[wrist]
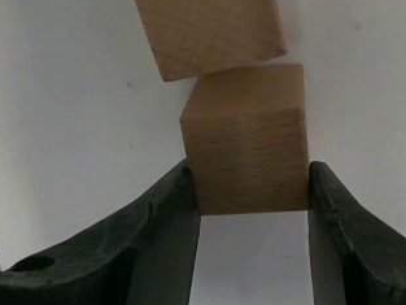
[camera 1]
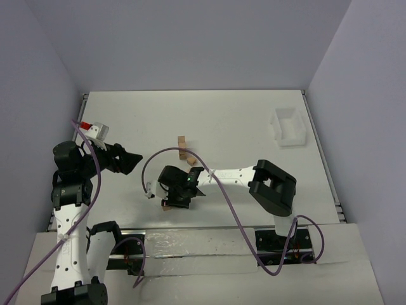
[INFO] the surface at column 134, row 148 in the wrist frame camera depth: 16.3cm
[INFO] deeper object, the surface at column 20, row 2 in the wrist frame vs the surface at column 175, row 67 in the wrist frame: The surface at column 20, row 2 in the wrist frame
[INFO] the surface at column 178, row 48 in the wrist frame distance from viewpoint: 11.6cm
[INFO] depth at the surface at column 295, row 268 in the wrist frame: 18.2cm
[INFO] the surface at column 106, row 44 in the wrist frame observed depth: 14.7cm
